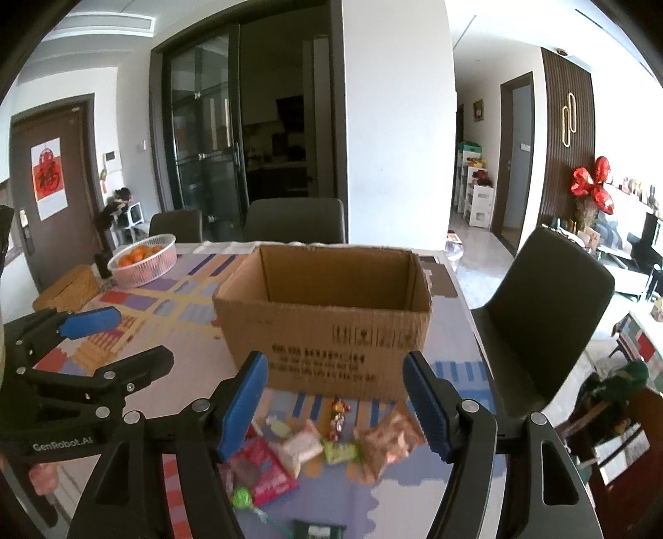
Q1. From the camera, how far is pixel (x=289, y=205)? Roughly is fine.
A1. Around 0.9 m

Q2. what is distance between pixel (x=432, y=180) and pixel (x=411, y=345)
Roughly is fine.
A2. Around 1.3 m

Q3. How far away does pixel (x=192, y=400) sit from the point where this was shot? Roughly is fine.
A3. Around 0.3 m

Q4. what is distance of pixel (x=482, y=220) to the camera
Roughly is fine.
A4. Around 3.1 m

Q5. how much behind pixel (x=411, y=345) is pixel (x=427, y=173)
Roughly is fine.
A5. Around 1.0 m

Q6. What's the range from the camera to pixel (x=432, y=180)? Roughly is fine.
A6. Around 1.3 m

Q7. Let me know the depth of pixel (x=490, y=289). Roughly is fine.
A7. Around 1.8 m

